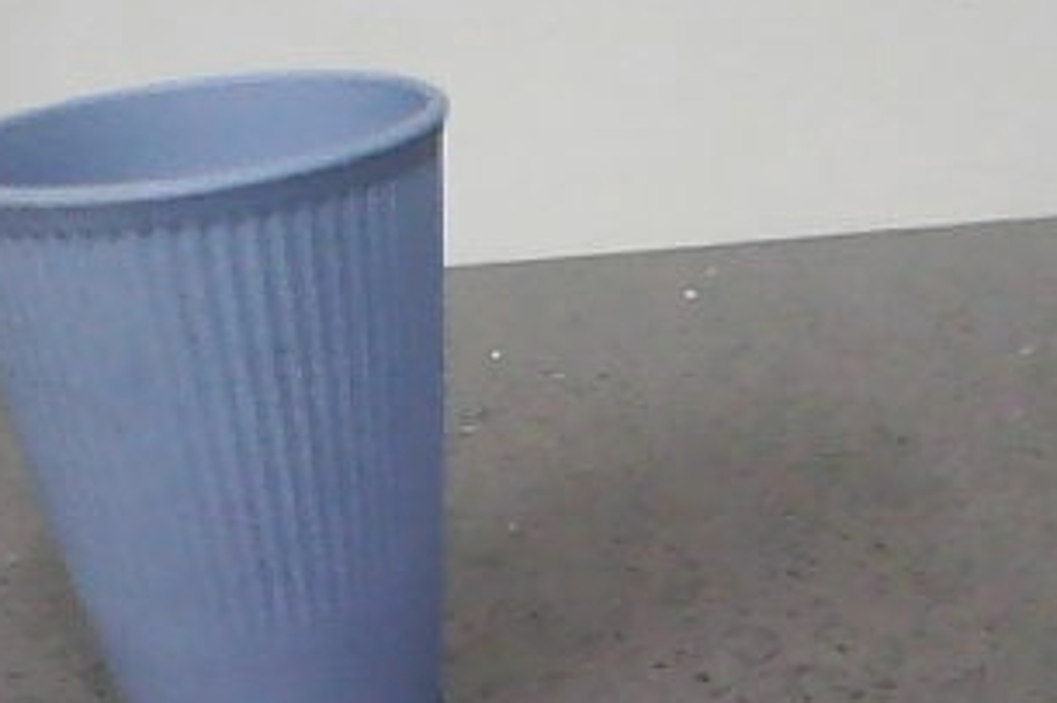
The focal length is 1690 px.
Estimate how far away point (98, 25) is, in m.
0.543
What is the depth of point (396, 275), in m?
0.252
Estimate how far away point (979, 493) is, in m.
0.363
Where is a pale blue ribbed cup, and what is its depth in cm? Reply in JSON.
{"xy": [202, 264], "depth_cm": 23.3}
